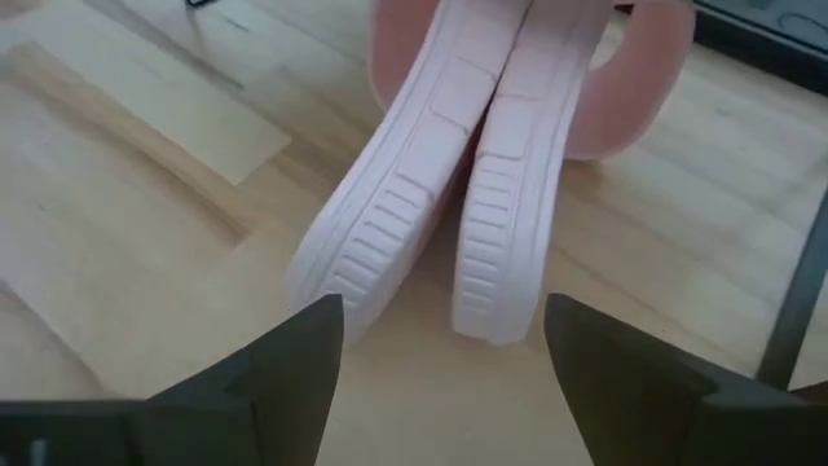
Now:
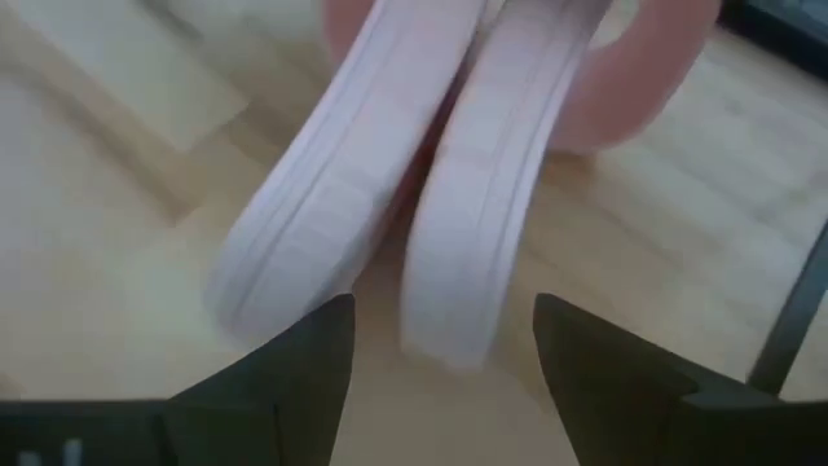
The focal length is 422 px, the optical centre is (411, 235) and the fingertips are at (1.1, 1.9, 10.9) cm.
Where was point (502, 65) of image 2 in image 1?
[522, 84]
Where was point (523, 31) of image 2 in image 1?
[536, 59]
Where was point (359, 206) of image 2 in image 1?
[413, 207]
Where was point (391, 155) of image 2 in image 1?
[439, 162]
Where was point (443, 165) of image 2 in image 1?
[482, 168]
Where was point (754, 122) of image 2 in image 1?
[744, 125]
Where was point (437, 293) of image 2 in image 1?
[483, 281]
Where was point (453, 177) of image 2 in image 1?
[491, 179]
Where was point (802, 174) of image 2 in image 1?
[796, 168]
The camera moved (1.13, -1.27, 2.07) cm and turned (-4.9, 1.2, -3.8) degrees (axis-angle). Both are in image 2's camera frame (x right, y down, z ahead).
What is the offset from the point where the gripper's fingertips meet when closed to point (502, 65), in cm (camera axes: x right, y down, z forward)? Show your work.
Same point in image 1: (522, 84)
Lens distortion: small
Corrected for the turn = (522, 84) rotated by (4.9, -1.2, 3.8) degrees = (527, 51)
Parallax in x = 527 - 502 = 25 px
Pixels from centre = 527 - 411 = 116 px
Depth = (focal length · move right - pixels from centre · move ahead) / parallax = (422 · 1.13 - 116 · 2.07) / 25 = (476.86 - 240.12) / 25 = 236.74 / 25 = 9.5 cm
Right of the camera = (x - centre x) · depth / focal length = (502 - 411) · 9.5 / 422 = 2.0 cm
Down from the camera = (y - centre y) · depth / focal length = (65 - 235) · 9.5 / 422 = -3.8 cm
From the fingertips = (right, down, depth) - fingertips = (2.0, -3.8, 9.5) - (1.1, 1.9, 10.9) = (0.9, -5.7, -1.4) cm
Between the fingers? no
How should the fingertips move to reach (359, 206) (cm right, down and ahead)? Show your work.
Same point in image 1: (413, 207)
Lens distortion: small
Corrected for the turn = (413, 207) rotated by (4.9, -1.2, 3.8) degrees = (407, 170)
Parallax in x = 407 - 359 = 48 px
Pixels from centre = 407 - 411 = -4 px
Depth = (focal length · move right - pixels from centre · move ahead) / parallax = (422 · 1.13 - (-4) · 2.07) / 48 = (476.86 - (-8.28)) / 48 = 485.14 / 48 = 10.1 cm
Right of the camera = (x - centre x) · depth / focal length = (359 - 411) · 10.1 / 422 = -1.2 cm
Down from the camera = (y - centre y) · depth / focal length = (206 - 235) · 10.1 / 422 = -0.7 cm
From the fingertips = (right, down, depth) - fingertips = (-1.2, -0.7, 10.1) - (1.1, 1.9, 10.9) = (-2.3, -2.6, -0.8) cm
Between the fingers? no
